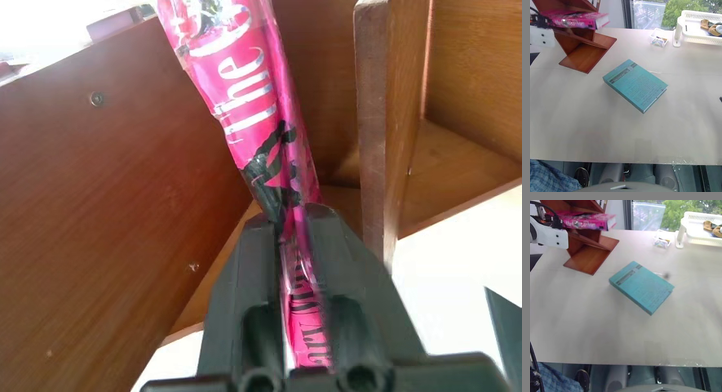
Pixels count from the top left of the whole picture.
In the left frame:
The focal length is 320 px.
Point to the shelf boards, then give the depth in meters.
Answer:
(107, 212), 0.172 meters

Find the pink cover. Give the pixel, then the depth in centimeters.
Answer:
(253, 107), 8.2 centimeters

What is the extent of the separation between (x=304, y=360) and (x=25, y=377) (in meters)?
0.134

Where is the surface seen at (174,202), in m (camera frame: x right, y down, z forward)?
(-0.058, 0.003, 0.216)

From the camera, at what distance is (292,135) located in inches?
3.51

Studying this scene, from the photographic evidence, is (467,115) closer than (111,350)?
No

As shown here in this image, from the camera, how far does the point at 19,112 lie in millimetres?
124

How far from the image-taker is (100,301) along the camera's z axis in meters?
0.180

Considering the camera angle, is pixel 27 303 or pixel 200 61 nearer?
pixel 200 61

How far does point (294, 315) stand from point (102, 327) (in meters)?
0.134

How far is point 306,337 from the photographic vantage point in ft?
0.359

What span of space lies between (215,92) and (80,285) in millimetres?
138

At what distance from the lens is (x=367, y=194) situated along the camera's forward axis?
134mm

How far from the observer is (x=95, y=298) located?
17.6cm

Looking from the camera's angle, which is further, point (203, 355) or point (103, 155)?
point (103, 155)

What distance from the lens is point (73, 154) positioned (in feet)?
0.486

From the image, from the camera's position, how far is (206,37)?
0.253 feet

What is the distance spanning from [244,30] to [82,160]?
0.114m

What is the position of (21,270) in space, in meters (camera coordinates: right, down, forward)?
(-0.104, 0.032, 0.137)
